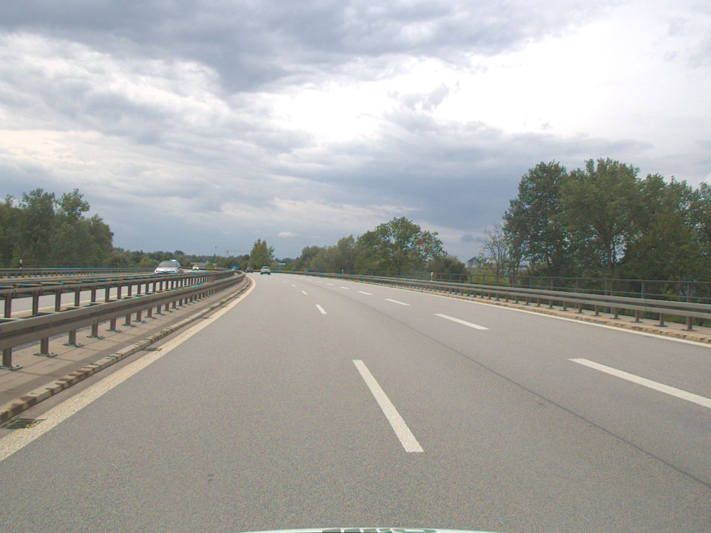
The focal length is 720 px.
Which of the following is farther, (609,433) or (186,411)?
(186,411)

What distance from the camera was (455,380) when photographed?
9.86 m

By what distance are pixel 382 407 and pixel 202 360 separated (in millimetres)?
4734

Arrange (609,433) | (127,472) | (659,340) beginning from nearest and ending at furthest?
1. (127,472)
2. (609,433)
3. (659,340)

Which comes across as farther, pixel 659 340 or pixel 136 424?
pixel 659 340

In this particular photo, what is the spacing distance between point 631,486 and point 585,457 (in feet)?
2.34

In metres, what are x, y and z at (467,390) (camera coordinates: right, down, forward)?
(1.42, 1.50, 9.15)

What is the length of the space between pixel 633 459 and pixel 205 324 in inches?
553

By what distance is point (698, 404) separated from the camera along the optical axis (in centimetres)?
826

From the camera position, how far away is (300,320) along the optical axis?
2095cm

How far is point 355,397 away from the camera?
8463 millimetres

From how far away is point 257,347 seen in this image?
1373 cm

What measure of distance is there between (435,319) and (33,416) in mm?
15406

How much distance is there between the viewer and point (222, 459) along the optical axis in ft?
18.7

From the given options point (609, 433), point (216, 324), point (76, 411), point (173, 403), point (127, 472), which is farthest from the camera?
point (216, 324)

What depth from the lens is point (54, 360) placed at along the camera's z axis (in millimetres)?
10128

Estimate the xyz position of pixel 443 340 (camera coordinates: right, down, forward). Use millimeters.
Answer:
(1877, 1512, 15414)

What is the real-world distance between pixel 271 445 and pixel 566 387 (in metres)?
4.92

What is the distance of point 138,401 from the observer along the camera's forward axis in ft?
26.5

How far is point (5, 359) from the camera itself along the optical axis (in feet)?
31.4

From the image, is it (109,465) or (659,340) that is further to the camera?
(659,340)

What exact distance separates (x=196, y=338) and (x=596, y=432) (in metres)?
10.1

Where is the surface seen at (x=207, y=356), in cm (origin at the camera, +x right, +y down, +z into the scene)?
(-249, 146, 1206)
